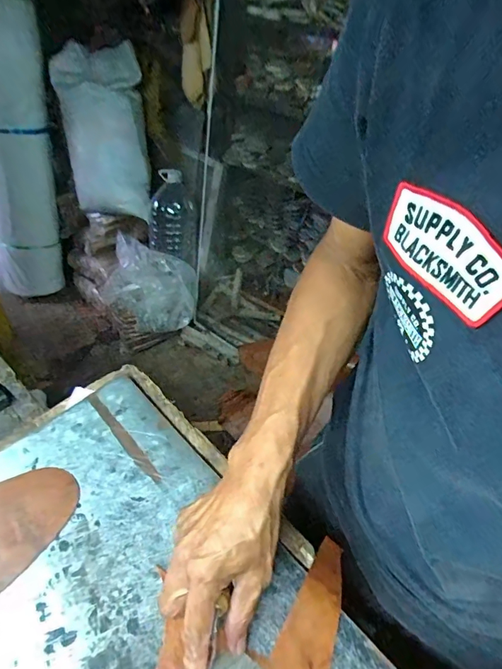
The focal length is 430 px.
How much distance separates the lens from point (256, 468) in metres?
0.346

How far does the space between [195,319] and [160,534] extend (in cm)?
145.2

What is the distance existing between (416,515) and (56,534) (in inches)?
12.62

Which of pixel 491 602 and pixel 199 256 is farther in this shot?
pixel 199 256

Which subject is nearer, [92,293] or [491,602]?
[491,602]

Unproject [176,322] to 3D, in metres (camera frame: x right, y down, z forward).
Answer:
(-0.302, -0.050, 1.738)

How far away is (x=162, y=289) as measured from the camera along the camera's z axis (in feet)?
5.590

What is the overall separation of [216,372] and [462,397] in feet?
4.983

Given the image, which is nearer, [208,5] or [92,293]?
[208,5]

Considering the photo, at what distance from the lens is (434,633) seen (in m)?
0.386

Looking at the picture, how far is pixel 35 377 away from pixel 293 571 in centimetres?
136.8

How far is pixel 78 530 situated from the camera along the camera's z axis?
0.404 meters

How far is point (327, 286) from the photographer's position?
1.288ft

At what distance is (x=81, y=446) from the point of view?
462 millimetres

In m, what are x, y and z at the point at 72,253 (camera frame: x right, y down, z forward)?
(-0.788, -0.357, 1.897)

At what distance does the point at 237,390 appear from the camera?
1.680 m

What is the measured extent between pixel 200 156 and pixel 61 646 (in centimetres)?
158.3

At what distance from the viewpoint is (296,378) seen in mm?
374

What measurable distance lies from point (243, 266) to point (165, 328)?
0.426m

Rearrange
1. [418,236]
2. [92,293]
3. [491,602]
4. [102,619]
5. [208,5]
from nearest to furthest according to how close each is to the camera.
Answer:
[418,236] < [491,602] < [102,619] < [208,5] < [92,293]

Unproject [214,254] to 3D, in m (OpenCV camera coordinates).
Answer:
(-0.149, -0.329, 1.761)

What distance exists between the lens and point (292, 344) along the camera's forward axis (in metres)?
0.390

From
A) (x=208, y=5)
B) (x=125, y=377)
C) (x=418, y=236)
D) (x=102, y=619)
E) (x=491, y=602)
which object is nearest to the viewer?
(x=418, y=236)
